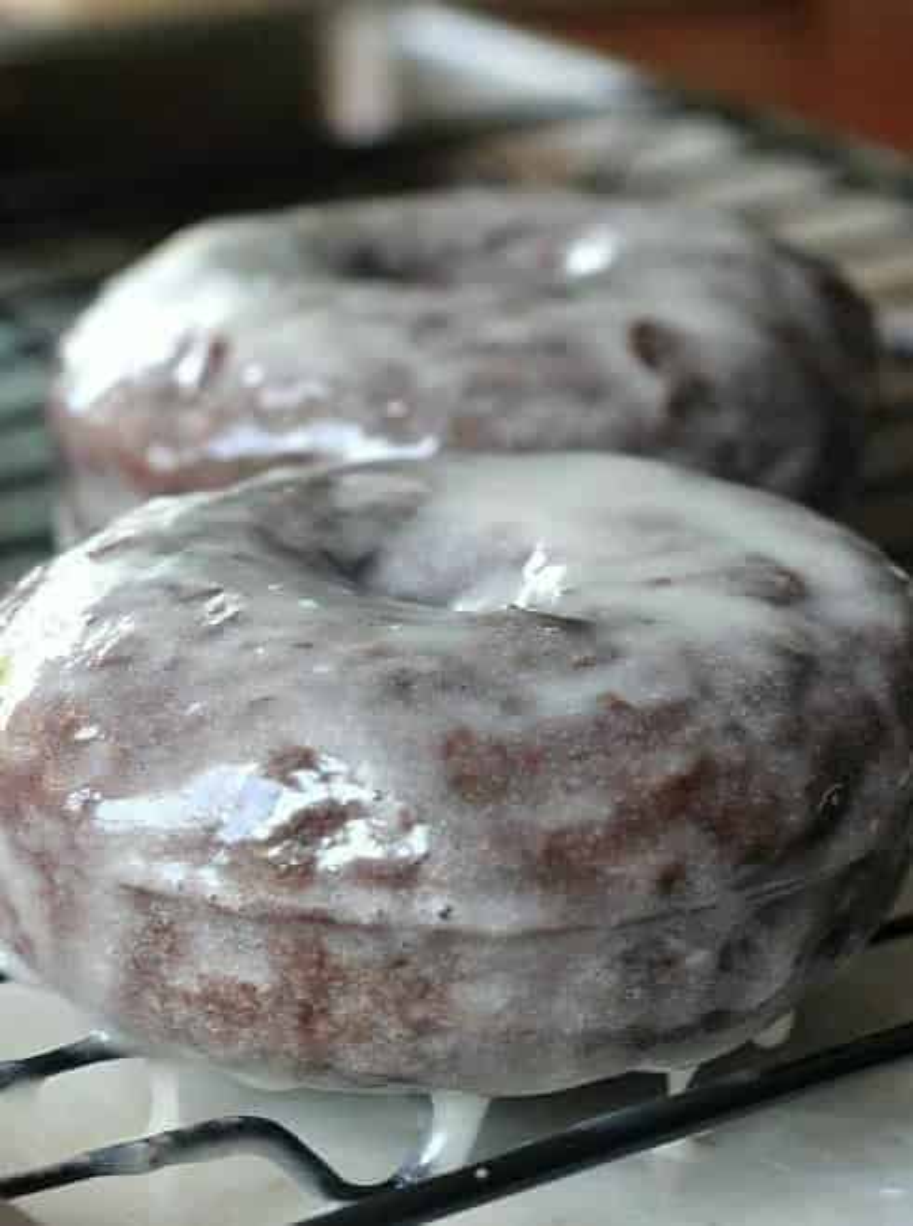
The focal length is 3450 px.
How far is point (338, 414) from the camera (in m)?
0.341
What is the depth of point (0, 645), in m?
0.283
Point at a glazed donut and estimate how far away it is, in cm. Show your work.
Position in the image: (464, 349)
Endpoints: (62, 360), (872, 338)
Span in the image = √((872 - 62)² + (360 - 338)²) = 810 px
Real span ≈ 8.3 cm
Depth = focal length · real span / span in the image = 3450 · 8.3 / 810 = 35.4 cm
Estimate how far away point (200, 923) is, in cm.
26.4
